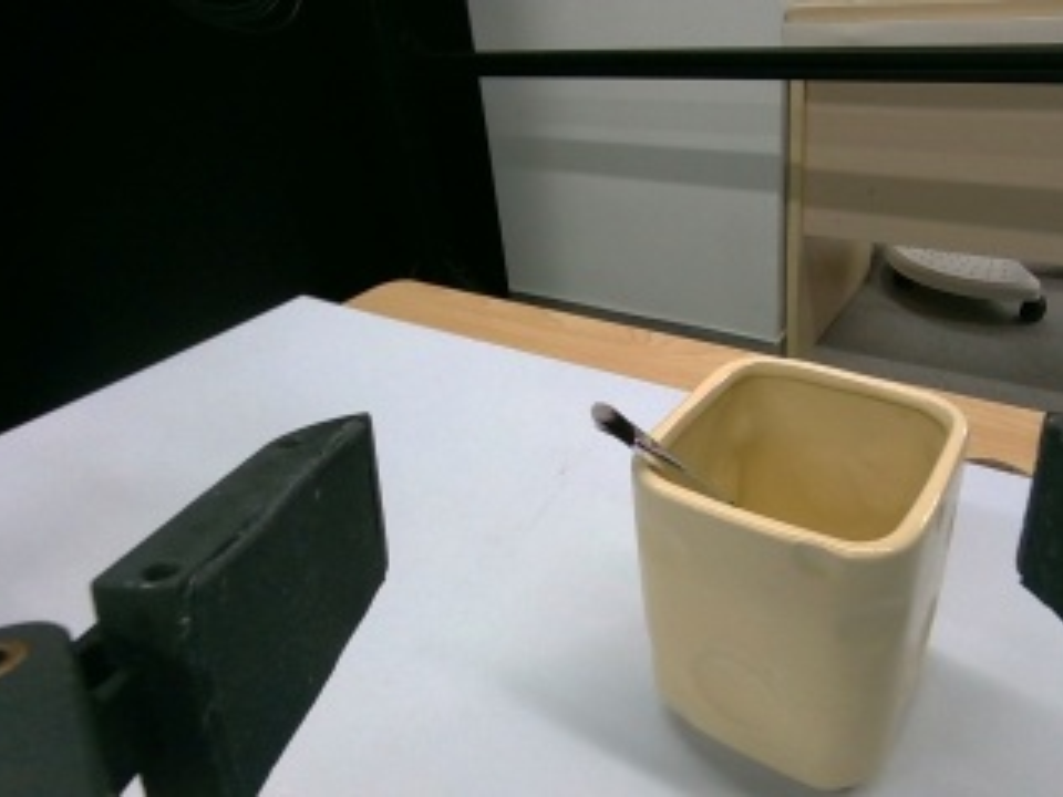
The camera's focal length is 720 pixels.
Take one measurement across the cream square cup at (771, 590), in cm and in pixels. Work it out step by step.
True size ≈ 12.6 cm
Endpoints: (734, 746), (826, 366)
Size in the image = √((826 - 734)² + (746 - 366)²) = 391 px
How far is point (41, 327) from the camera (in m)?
1.103
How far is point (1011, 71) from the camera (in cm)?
87.1
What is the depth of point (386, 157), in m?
1.501
